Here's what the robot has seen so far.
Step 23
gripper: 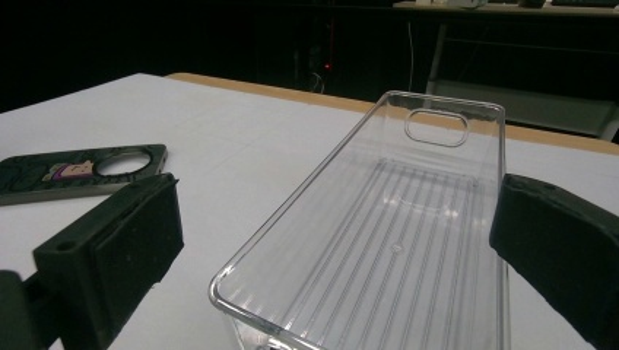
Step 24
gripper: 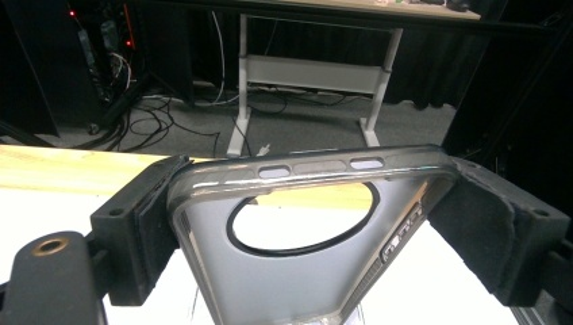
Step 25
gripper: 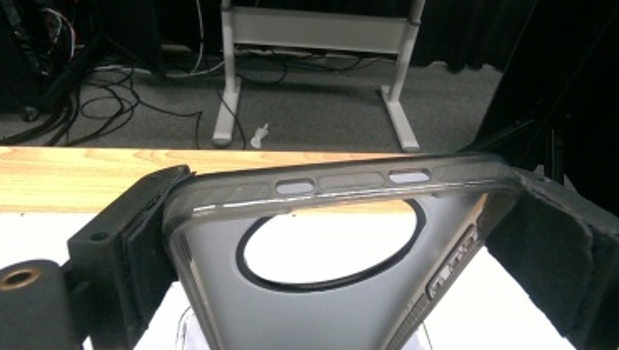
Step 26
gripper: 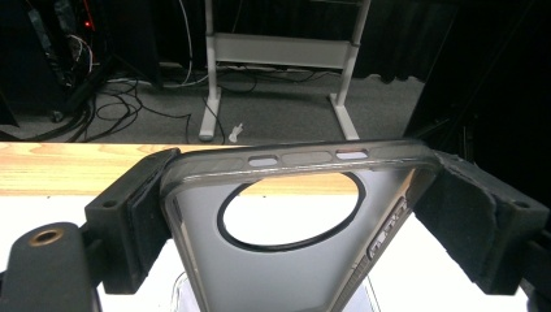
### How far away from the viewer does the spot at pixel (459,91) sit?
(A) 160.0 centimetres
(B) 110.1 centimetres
B

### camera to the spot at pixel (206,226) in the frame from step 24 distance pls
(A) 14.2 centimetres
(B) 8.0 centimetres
B

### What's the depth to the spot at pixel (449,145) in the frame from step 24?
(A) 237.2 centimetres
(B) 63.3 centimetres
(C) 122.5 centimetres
C

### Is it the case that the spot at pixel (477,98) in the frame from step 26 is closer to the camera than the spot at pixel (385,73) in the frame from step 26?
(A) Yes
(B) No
A

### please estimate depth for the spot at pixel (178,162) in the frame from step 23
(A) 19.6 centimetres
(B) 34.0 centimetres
B

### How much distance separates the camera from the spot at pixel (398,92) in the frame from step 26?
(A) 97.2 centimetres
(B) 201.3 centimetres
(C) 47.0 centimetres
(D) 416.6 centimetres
B

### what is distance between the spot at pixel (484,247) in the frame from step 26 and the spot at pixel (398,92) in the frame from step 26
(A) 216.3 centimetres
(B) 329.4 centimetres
A

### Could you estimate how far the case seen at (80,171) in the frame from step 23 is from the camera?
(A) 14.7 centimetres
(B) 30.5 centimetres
B

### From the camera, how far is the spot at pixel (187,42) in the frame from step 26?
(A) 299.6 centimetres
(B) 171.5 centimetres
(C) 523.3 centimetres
B

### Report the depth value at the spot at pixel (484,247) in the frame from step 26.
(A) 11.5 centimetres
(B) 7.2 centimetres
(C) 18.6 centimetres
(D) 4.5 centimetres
B

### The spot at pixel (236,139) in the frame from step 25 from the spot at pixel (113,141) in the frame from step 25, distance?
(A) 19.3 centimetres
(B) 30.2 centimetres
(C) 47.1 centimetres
C

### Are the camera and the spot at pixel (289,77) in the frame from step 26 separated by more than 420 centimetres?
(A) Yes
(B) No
B

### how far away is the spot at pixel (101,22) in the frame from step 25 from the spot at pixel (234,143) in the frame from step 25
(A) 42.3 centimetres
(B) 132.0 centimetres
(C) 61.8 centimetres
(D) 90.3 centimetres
D

